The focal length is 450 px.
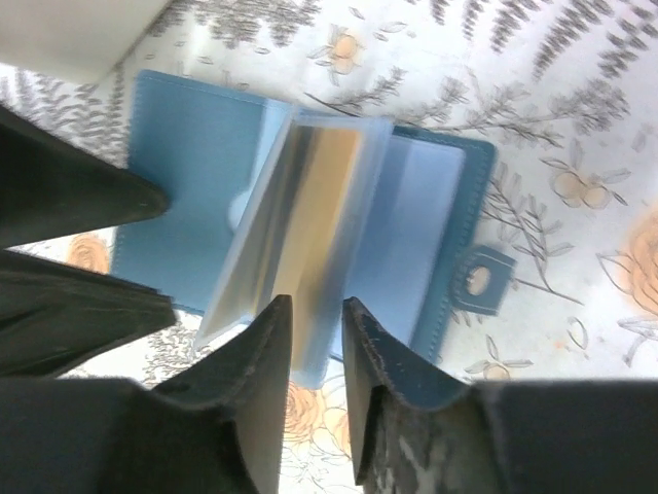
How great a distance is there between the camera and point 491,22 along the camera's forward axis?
16.8 centimetres

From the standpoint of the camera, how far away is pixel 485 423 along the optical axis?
33 mm

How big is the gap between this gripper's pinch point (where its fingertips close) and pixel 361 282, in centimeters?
4.4

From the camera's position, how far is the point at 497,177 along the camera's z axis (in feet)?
0.559

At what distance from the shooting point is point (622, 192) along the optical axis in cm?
15.5

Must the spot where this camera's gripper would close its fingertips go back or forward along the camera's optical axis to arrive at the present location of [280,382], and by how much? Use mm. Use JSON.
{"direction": "back", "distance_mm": 40}

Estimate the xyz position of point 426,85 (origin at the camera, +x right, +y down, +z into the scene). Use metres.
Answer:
(0.039, -0.064, 0.179)

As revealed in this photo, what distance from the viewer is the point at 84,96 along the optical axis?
254 millimetres

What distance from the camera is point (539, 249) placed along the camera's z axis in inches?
6.53

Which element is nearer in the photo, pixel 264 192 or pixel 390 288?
pixel 264 192

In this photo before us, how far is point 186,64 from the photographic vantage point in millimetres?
224

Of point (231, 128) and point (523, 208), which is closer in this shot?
point (523, 208)

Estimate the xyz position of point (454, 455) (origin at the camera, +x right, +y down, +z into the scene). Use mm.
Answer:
(11, 19, 40)

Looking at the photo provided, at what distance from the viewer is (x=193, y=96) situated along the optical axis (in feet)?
0.628

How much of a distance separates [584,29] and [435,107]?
55mm

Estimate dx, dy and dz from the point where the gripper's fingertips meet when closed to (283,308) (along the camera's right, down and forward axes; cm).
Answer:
(-0.9, -0.2, -2.0)

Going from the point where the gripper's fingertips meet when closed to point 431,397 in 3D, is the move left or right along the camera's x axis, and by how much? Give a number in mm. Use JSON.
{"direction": "right", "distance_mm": 20}

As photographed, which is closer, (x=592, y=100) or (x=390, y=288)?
(x=592, y=100)

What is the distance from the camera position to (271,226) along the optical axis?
16.3cm

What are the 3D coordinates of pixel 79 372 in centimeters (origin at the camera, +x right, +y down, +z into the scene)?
(-15.5, 7.8, 27.0)

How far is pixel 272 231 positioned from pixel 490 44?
0.108 meters

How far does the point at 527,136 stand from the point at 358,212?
75mm

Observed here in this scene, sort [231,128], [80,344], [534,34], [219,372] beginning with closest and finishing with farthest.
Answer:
[219,372], [80,344], [534,34], [231,128]

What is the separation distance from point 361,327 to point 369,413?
0.125 feet

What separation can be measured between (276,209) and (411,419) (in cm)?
12.6

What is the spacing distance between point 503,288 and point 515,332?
1.7 centimetres

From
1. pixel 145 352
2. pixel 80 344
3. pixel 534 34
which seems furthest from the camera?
pixel 145 352
